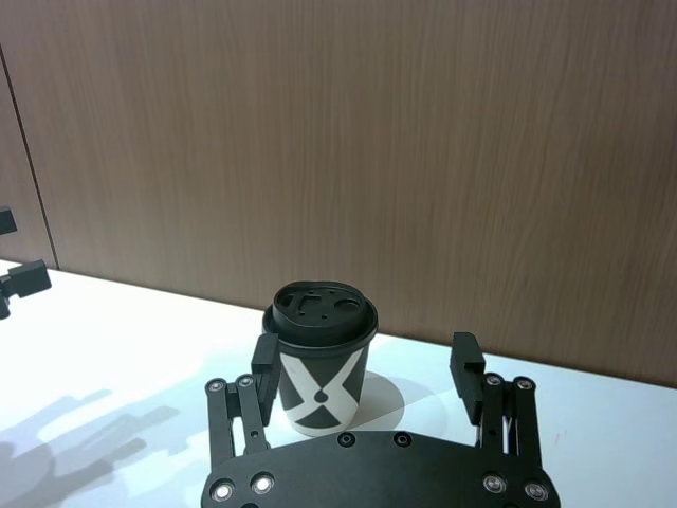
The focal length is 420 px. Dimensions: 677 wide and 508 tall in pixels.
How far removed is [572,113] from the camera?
339 millimetres

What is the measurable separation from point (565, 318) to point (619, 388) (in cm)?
8.0

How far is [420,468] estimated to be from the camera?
10.8 cm

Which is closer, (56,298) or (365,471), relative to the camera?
(365,471)

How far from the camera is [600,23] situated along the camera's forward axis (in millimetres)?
311

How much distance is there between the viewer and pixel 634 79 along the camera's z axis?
1.040ft

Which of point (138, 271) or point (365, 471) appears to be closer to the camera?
point (365, 471)

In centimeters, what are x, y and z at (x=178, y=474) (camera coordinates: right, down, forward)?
(-11.9, 16.2, 30.2)

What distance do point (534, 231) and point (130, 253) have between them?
0.503m

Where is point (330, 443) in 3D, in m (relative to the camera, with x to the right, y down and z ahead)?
(-0.003, 0.053, 0.116)

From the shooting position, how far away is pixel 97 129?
0.508m

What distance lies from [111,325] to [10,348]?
98mm

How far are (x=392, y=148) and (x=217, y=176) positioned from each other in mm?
206

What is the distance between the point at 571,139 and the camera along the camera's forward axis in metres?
0.346

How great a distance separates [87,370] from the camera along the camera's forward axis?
41.1 cm

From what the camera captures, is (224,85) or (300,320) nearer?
(300,320)

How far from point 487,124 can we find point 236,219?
0.950 ft

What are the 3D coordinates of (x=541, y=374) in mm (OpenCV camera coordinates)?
(198, 119, 408)

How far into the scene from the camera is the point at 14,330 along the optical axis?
1.560ft

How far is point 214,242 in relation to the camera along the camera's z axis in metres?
0.512

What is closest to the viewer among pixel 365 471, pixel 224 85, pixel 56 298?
pixel 365 471

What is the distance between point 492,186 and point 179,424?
34.5 cm

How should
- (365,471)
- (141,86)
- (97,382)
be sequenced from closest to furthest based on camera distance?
(365,471) → (97,382) → (141,86)
